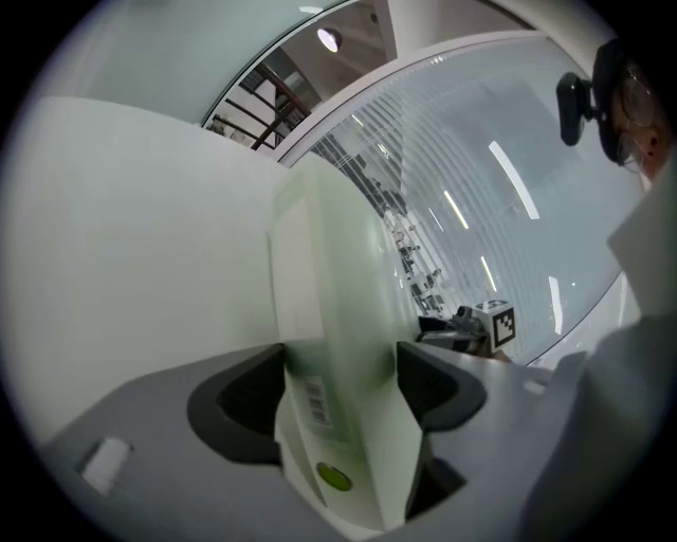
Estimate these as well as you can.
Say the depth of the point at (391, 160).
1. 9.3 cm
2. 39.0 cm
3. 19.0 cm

2

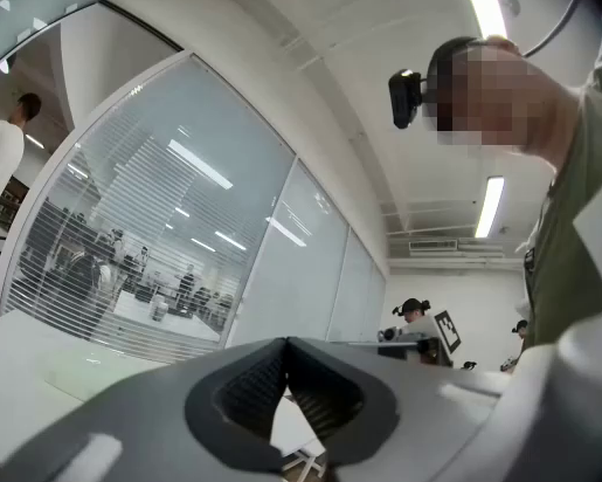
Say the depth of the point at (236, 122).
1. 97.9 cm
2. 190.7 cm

1

